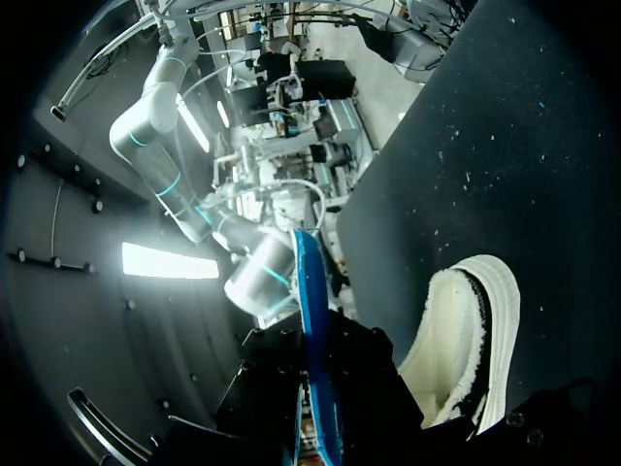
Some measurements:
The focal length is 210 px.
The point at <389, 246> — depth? 32.2 centimetres
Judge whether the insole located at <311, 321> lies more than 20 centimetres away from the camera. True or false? false
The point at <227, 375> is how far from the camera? 346.8 centimetres
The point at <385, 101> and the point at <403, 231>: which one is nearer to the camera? the point at <403, 231>
